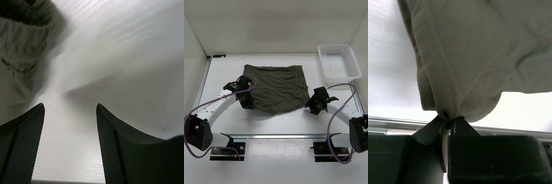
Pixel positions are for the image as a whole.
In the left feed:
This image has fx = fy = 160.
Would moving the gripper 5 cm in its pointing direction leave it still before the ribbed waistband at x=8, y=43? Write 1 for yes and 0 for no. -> 0
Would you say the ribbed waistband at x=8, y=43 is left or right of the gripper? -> Left!
